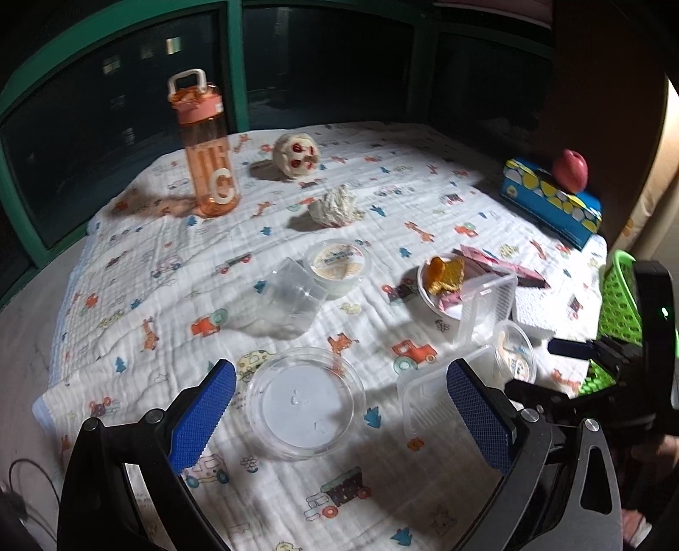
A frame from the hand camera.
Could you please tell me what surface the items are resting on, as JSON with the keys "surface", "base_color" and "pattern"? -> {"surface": "cloth", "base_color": "white", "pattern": "small colorful prints of vehicles, trees and animals"}
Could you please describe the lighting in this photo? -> The cloth is lit fairly brightly in the middle, while the edges and the background are dark.
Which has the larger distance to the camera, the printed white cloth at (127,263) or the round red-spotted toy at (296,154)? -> round red-spotted toy
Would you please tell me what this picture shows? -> A gripper with blue pads reaches over a patterned cloth holding clear plastic containers, an orange bottle, a red-spotted ball, a crumpled white item, and a blue and yellow box with a red object on top.
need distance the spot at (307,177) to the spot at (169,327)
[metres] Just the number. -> 0.357
